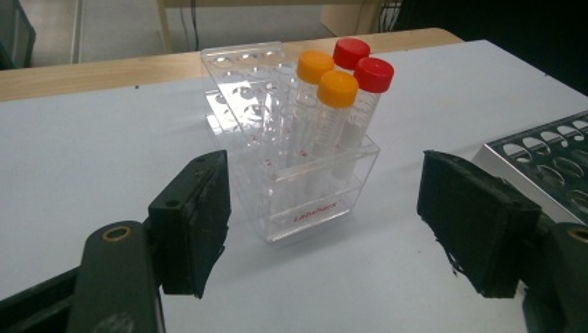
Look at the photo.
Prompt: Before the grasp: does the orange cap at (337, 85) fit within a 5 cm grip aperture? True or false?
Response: True

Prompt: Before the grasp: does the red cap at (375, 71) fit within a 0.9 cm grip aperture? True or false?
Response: False

